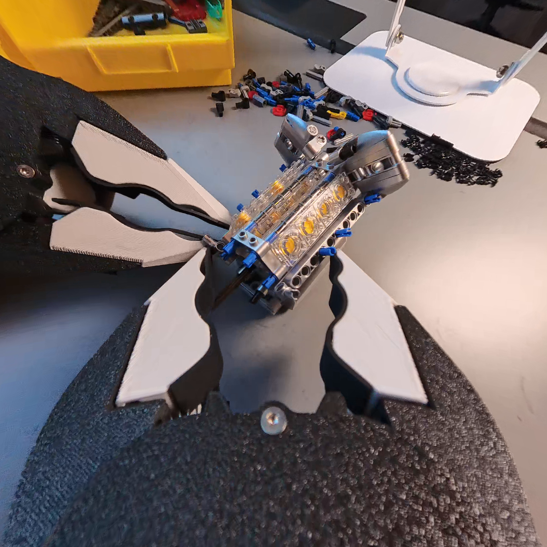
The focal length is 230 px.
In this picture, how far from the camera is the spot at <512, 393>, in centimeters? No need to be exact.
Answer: Roughly 16 cm from the viewpoint.
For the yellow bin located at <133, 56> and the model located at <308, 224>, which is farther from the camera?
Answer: Probably the yellow bin.
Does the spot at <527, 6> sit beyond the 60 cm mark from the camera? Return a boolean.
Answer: true
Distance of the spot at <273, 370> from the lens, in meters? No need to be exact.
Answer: Estimated at 0.16 m.
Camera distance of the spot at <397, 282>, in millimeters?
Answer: Approximately 188 mm.
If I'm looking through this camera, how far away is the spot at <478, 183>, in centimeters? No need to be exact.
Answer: Maybe 23 cm.
